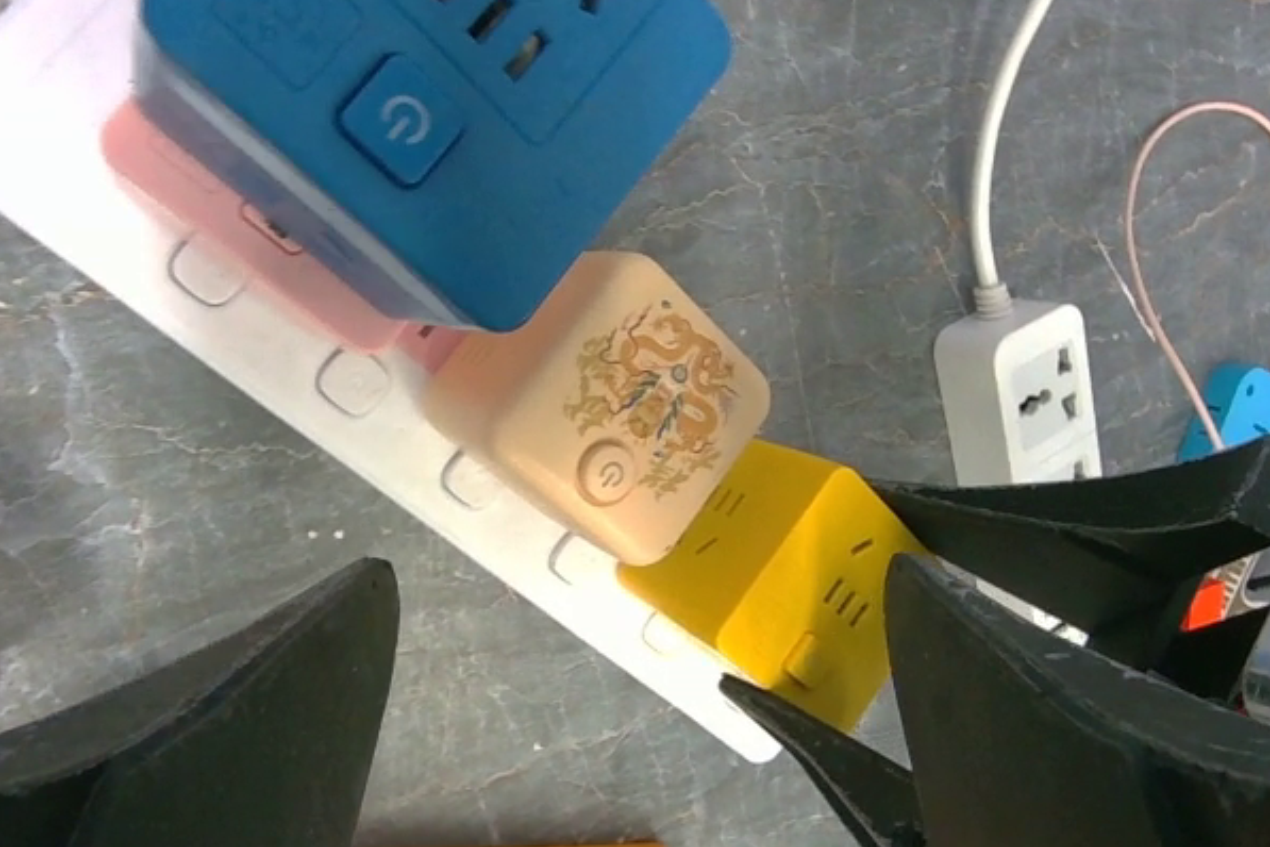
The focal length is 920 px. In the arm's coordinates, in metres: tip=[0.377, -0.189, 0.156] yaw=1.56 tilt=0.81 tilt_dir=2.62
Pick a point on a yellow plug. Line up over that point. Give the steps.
Yellow plug: at (775, 569)
Spot straight below the gripper: (449, 462)
Gap right in the image ≈ 0.067 m
Gap up in the image ≈ -0.024 m
Image right, in the arm's axes = (cos(yaw), sin(yaw)) = (cos(1.56), sin(1.56)) = (0.011, 1.000)
Image up, in the arm's axes = (-sin(yaw), cos(yaw)) = (-1.000, 0.011)
Move = gap right · image right + gap up · image up = 0.067 · (0.011, 1.000) + (-0.024) · (-1.000, 0.011) = (0.025, 0.067) m
Goal = tip + move = (0.377, -0.189) + (0.025, 0.067) = (0.402, -0.122) m
Distance to move = √(0.025² + 0.067²) = 0.072 m
Lined up before moving (within 0.02 m)? 0.072 ≥ 0.02, so no
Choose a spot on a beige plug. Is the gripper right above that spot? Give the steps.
Beige plug: at (605, 407)
Spot straight below the gripper: (449, 462)
Gap right in the image ≈ 0.020 m
Gap up in the image ≈ 0.020 m
Image right, in the arm's axes = (cos(yaw), sin(yaw)) = (cos(1.56), sin(1.56)) = (0.011, 1.000)
Image up, in the arm's axes = (-sin(yaw), cos(yaw)) = (-1.000, 0.011)
Move = gap right · image right + gap up · image up = 0.020 · (0.011, 1.000) + 0.020 · (-1.000, 0.011) = (-0.020, 0.020) m
Goal = tip + move = (0.377, -0.189) + (-0.020, 0.020) = (0.357, -0.169) m
Distance to move = √((-0.020)² + 0.020²) = 0.028 m
Lined up (within 0.02 m)? 0.028 ≥ 0.02, so no
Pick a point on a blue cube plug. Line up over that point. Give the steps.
Blue cube plug: at (437, 101)
Spot straight below the gripper: (449, 462)
Gap right in the image ≈ -0.031 m
Gap up in the image ≈ 0.070 m
Image right, in the arm's axes = (cos(yaw), sin(yaw)) = (cos(1.56), sin(1.56)) = (0.011, 1.000)
Image up, in the arm's axes = (-sin(yaw), cos(yaw)) = (-1.000, 0.011)
Move = gap right · image right + gap up · image up = -0.031 · (0.011, 1.000) + 0.070 · (-1.000, 0.011) = (-0.070, -0.030) m
Goal = tip + move = (0.377, -0.189) + (-0.070, -0.030) = (0.307, -0.219) m
Distance to move = √((-0.070)² + (-0.030)²) = 0.076 m
Lined up before moving (within 0.02 m)? 0.076 ≥ 0.02, so no
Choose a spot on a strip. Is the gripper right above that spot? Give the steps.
Strip: at (118, 230)
Spot straight below the gripper: (449, 462)
Gap right in the image ≈ -0.073 m
Gap up in the image ≈ 0.059 m
Image right, in the arm's axes = (cos(yaw), sin(yaw)) = (cos(1.56), sin(1.56)) = (0.011, 1.000)
Image up, in the arm's axes = (-sin(yaw), cos(yaw)) = (-1.000, 0.011)
Move = gap right · image right + gap up · image up = -0.073 · (0.011, 1.000) + 0.059 · (-1.000, 0.011) = (-0.060, -0.072) m
Goal = tip + move = (0.377, -0.189) + (-0.060, -0.072) = (0.317, -0.261) m
Distance to move = √((-0.060)² + (-0.072)²) = 0.094 m
Lined up (within 0.02 m)? 0.094 ≥ 0.02, so no
